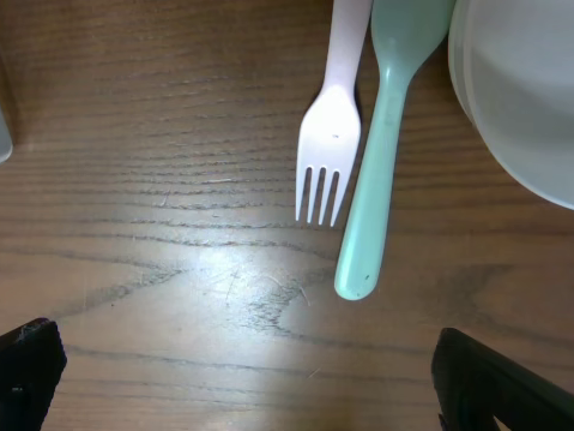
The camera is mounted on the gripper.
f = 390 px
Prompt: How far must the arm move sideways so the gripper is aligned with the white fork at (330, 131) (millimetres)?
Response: Should be 37 mm to the right.

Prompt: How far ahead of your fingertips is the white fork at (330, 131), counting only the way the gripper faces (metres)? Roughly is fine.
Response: About 0.09 m.

